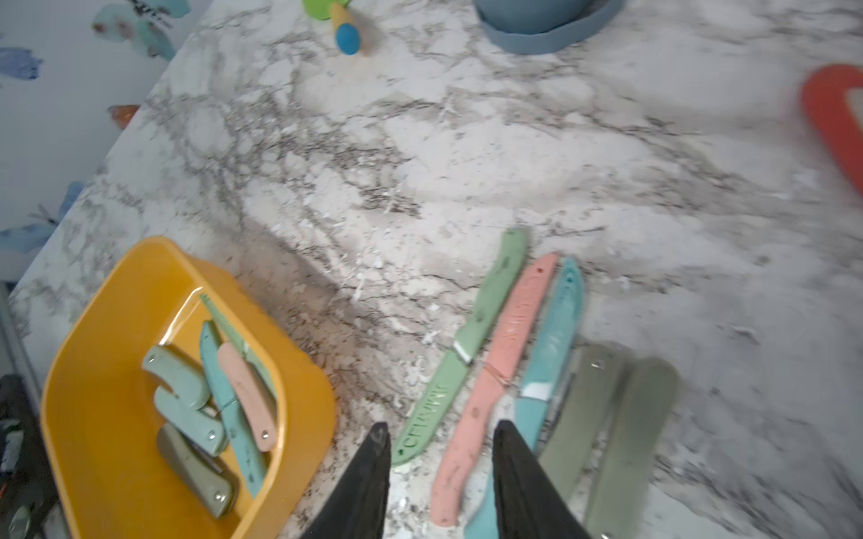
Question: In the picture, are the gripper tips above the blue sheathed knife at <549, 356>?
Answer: No.

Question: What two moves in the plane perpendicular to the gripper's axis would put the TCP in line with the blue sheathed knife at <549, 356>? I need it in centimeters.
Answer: You'd move 7 centimeters to the right and 4 centimeters down.

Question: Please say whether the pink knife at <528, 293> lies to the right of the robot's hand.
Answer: yes

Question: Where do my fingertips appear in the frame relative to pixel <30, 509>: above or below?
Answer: The fingertips appear above pixel <30, 509> in the frame.

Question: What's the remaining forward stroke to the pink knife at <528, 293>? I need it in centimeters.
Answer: Roughly 11 centimeters.

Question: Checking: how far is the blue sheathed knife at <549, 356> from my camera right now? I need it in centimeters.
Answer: Roughly 19 centimeters.

